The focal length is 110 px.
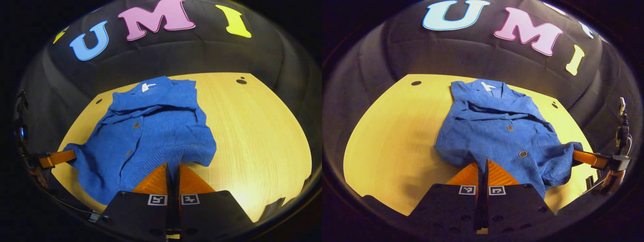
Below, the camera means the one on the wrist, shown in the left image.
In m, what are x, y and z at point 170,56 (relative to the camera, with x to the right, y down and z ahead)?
(0.042, -0.384, 0.471)

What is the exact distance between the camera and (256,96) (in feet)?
0.95

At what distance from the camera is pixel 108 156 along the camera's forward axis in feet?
0.88

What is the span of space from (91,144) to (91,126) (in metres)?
0.15

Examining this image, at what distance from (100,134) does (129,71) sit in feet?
1.49

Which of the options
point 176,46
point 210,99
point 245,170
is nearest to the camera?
point 245,170

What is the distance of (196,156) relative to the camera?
16.6 centimetres

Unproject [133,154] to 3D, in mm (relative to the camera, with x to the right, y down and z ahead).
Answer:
(-69, 95, 253)

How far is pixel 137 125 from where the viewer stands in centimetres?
32.7

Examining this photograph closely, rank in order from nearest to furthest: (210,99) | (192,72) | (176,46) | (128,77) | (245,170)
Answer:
(245,170), (210,99), (176,46), (192,72), (128,77)

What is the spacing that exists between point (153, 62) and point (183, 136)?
49.5 cm

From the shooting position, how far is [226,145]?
0.21m

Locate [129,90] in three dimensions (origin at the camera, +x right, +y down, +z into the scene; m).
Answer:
(-0.180, -0.188, 0.559)

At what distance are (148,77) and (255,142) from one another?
2.080 feet

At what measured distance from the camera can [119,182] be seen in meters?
0.20

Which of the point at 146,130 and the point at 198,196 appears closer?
the point at 198,196

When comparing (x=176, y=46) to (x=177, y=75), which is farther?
(x=177, y=75)

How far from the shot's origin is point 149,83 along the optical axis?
0.56 m

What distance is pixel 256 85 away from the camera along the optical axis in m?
0.34

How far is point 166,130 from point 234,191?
0.24 meters

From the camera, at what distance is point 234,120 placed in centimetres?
25.0

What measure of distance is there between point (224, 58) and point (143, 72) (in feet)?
1.58

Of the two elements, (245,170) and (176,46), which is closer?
(245,170)
